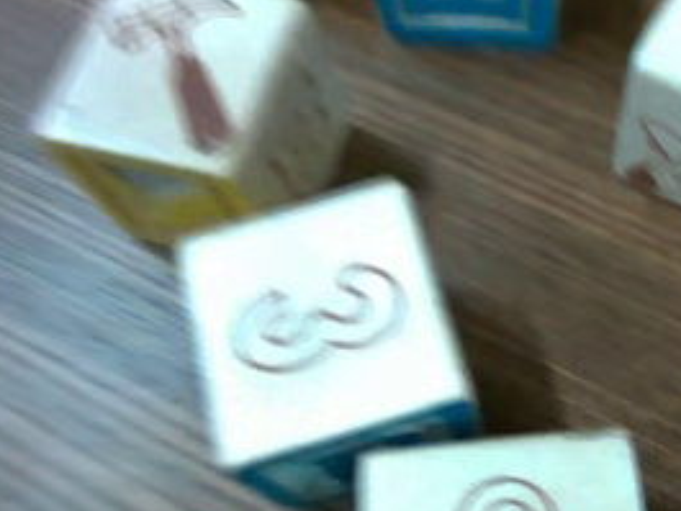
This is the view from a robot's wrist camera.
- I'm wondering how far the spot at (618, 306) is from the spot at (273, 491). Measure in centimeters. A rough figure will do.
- 6 cm
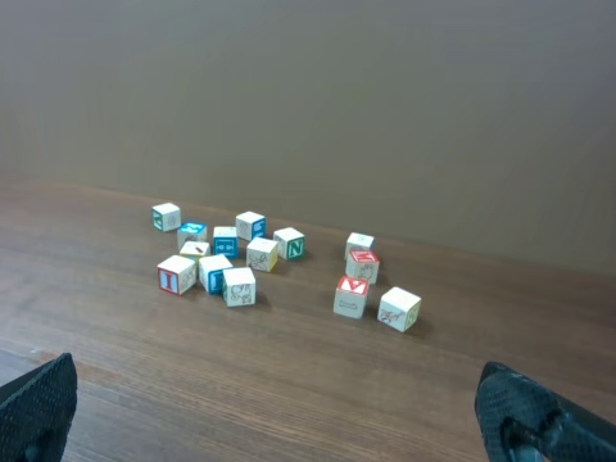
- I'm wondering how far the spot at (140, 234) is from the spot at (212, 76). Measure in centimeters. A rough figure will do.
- 25 cm
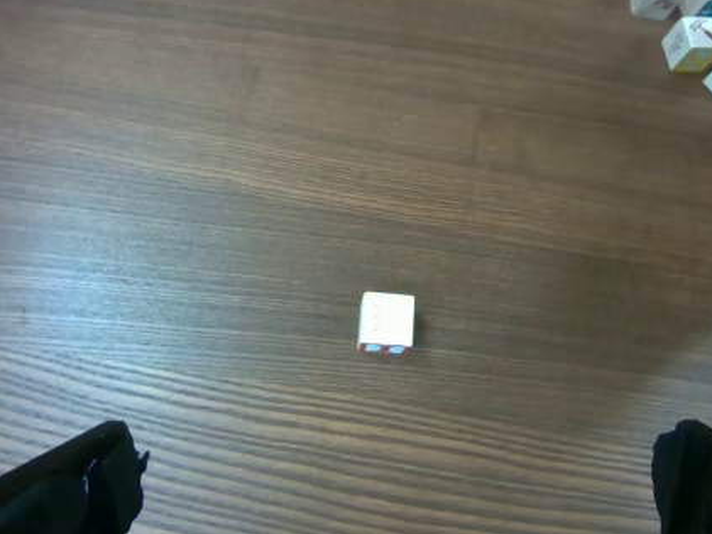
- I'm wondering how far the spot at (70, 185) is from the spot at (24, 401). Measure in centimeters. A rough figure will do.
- 13 cm
